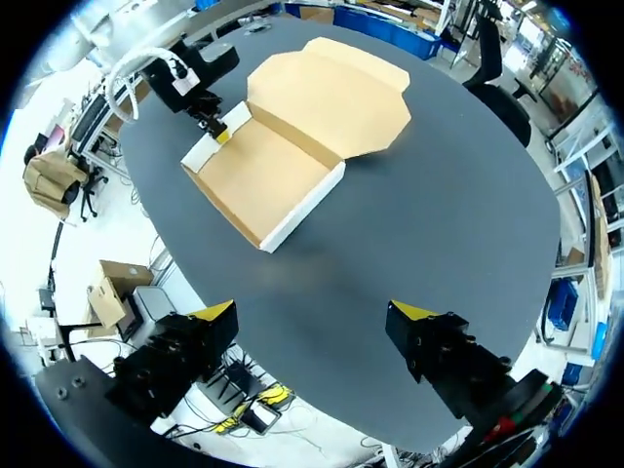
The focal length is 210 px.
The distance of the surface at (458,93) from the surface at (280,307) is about 22.3 inches.
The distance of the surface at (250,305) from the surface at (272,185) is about 6.4 inches.
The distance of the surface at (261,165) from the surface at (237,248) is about 4.9 inches.
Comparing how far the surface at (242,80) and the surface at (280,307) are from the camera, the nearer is the surface at (280,307).
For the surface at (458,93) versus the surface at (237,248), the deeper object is the surface at (458,93).
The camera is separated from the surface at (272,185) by 10.7 inches.
